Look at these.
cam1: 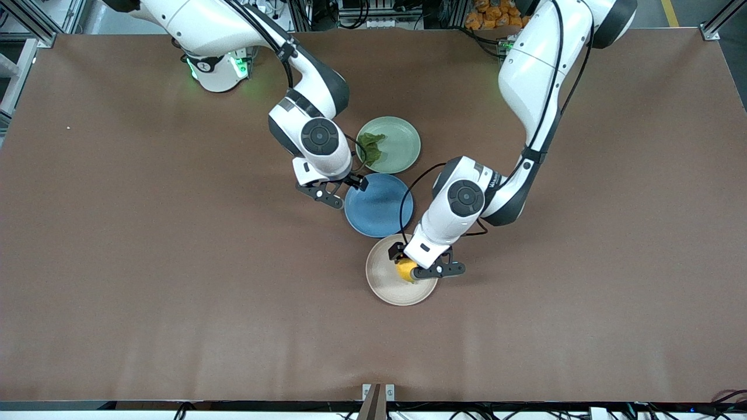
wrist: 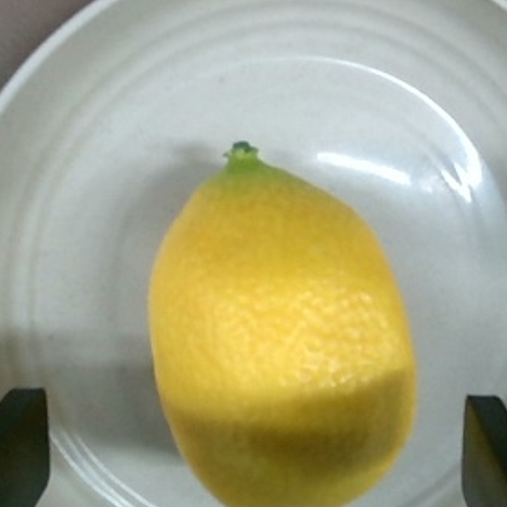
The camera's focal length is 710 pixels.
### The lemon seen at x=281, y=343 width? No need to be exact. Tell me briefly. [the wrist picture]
Approximately 7 cm.

